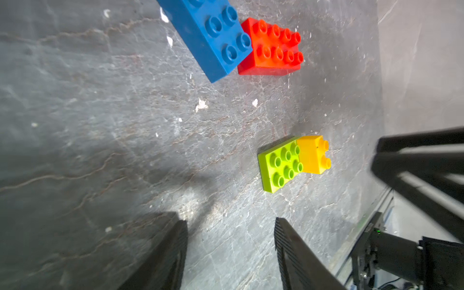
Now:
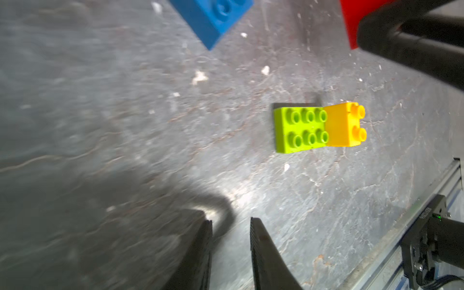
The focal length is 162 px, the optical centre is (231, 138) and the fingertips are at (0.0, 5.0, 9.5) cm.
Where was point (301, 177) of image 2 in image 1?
[278, 197]
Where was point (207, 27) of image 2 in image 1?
[216, 66]
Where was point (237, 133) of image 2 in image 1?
[229, 156]
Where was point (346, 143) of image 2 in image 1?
[317, 171]
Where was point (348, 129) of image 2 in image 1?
[318, 159]
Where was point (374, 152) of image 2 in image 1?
[334, 175]
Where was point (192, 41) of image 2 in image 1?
[197, 73]
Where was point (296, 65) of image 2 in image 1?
[279, 99]
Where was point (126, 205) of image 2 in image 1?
[124, 226]
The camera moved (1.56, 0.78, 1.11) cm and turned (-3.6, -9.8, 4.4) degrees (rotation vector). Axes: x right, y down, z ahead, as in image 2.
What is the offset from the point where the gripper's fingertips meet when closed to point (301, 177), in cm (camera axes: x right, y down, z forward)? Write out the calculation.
Match in image 1: (278, 197)
Lens distortion: small
Without the rotation = (278, 197) rotated by (3.6, 9.8, -4.4) degrees = (313, 184)
Parallax in x = 313 − 301 = 12 px
Pixels from centre = 313 − 231 = 82 px
Depth = (focal length × move right − pixels from centre × move ahead) ÷ parallax = (162 × 1.56 − 82 × 1.11) ÷ 12 = (252.72 − 91.02) ÷ 12 = 161.7 ÷ 12 = 13.5 cm
Right of the camera ≈ 5.8 cm
Down from the camera ≈ 3.0 cm
From the fingertips = (right, down, depth) − fingertips = (5.8, 3.0, 13.5) − (0.0, 5.0, 9.5) = (5.8, -2.0, 4.0) cm
Between the fingers? no
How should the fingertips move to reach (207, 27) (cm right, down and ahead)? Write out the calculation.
Match in image 1: (216, 66)
Lens distortion: small
Without the rotation = (216, 66) rotated by (3.6, 9.8, -4.4) degrees = (238, 54)
Parallax in x = 238 − 207 = 31 px
Pixels from centre = 238 − 231 = 7 px
Depth = (focal length × move right − pixels from centre × move ahead) ÷ parallax = (162 × 1.56 − 7 × 1.11) ÷ 31 = (252.72 − 7.77) ÷ 31 = 244.95 ÷ 31 = 7.9 cm
Right of the camera ≈ -1.1 cm
Down from the camera ≈ -5.1 cm
From the fingertips = (right, down, depth) − fingertips = (-1.1, -5.1, 7.9) − (0.0, 5.0, 9.5) = (-1.1, -10.1, -1.6) cm
Between the fingers? no
